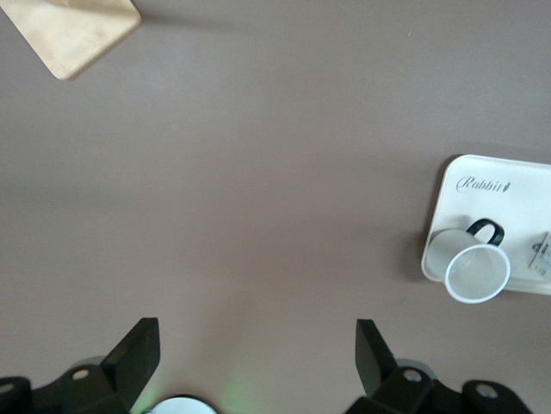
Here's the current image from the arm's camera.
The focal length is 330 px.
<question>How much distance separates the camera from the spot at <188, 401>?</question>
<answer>66.1cm.</answer>
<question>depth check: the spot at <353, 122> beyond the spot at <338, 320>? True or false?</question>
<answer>False.</answer>
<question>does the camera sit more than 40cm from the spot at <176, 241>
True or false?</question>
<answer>True.</answer>
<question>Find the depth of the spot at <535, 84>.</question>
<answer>50.5cm.</answer>
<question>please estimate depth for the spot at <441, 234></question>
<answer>55.9cm.</answer>
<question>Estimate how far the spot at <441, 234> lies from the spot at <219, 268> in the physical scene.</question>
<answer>38.6cm.</answer>
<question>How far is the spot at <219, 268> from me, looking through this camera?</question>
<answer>59.2cm.</answer>
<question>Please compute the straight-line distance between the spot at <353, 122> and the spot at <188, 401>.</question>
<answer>61.4cm.</answer>
